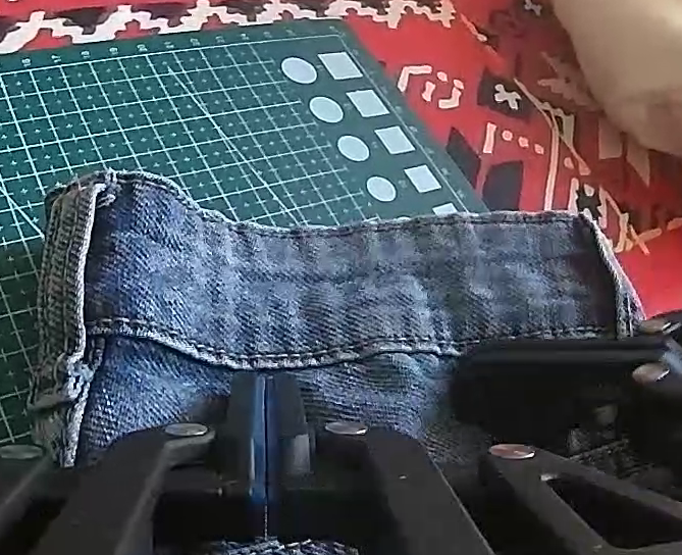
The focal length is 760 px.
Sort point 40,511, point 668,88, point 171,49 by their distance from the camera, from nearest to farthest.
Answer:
point 40,511 → point 171,49 → point 668,88

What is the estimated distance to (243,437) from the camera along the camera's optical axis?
0.117 m

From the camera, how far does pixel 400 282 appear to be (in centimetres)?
19.7

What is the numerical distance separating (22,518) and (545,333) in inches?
6.02

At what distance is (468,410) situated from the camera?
0.189 m

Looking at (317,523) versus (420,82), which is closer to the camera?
(317,523)

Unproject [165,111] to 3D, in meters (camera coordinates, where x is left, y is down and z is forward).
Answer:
(0.055, -0.052, 0.232)

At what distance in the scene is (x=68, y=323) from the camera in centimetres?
13.9

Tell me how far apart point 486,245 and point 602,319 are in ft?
0.130

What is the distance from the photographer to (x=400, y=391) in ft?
0.607

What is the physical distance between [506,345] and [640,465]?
4.9 cm

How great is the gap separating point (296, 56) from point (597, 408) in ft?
0.560

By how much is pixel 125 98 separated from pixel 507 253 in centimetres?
12.6

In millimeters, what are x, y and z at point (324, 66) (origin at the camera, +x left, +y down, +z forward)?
(5, -78, 274)

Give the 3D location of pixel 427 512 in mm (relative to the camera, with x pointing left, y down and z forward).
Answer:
(-11, 28, 87)

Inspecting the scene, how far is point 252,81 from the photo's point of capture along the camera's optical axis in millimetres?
256

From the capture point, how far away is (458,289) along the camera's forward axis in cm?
20.2

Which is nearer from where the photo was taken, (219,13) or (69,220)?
(69,220)

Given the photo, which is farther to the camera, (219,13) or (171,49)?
(219,13)

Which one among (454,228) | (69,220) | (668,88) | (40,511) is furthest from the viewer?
(668,88)

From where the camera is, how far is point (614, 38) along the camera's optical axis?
1.039 feet

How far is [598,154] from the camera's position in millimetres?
322

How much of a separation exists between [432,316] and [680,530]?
12.0 centimetres
